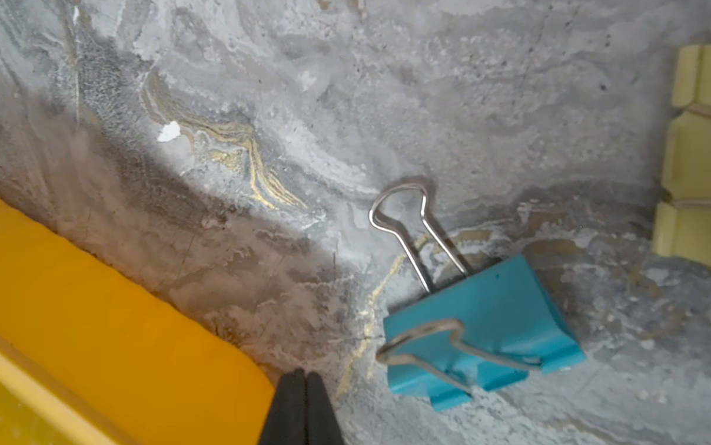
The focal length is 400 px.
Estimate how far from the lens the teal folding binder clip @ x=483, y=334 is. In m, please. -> 0.127 m.
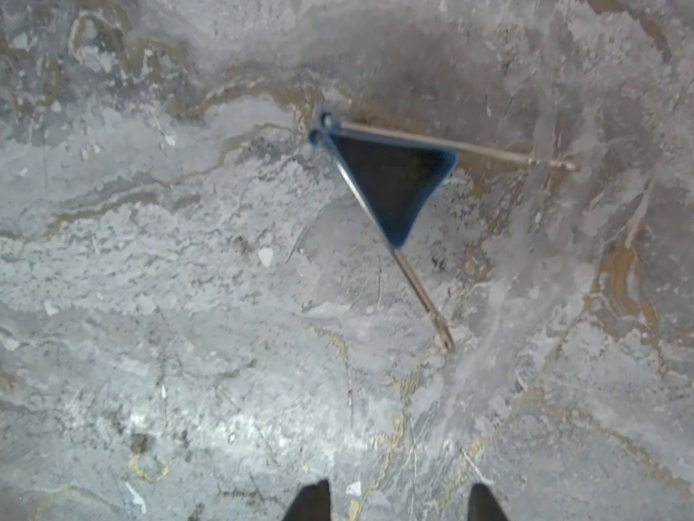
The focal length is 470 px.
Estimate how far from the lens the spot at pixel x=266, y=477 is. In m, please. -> 0.177 m.
